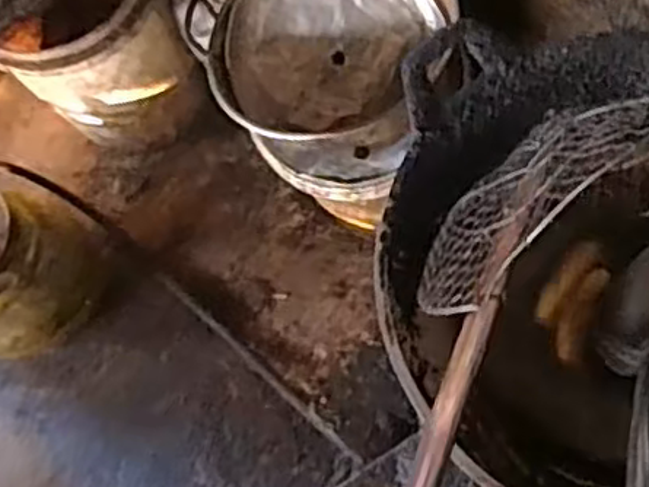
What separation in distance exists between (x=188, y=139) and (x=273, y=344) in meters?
0.49

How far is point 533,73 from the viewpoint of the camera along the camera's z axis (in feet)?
2.67

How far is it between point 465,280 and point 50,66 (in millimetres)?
1078

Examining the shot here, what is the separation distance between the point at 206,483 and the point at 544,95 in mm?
1056

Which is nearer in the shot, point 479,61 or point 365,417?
point 479,61

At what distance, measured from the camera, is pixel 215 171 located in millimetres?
1903

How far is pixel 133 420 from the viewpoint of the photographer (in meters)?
1.71

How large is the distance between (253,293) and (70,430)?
407mm

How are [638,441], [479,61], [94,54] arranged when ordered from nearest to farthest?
[638,441]
[479,61]
[94,54]

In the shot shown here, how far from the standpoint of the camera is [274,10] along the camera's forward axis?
4.322ft

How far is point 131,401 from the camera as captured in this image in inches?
67.75

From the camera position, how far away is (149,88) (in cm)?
170.6

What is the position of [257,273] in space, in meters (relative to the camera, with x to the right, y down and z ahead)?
(-0.120, 0.056, 1.721)

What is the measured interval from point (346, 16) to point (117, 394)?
83.0 cm

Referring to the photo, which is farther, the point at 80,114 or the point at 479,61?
the point at 80,114

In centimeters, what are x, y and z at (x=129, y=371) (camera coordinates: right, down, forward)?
(-34.9, 23.3, 173.2)

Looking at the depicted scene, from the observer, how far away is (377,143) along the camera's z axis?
3.966 ft

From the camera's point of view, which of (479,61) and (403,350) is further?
(479,61)

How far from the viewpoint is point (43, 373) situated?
176.5cm

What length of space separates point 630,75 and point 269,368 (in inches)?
39.36

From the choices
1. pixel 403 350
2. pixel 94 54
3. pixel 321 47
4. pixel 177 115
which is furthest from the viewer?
pixel 177 115

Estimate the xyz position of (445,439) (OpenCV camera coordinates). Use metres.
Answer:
(0.074, 0.119, 0.545)

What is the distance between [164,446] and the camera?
1.68 metres
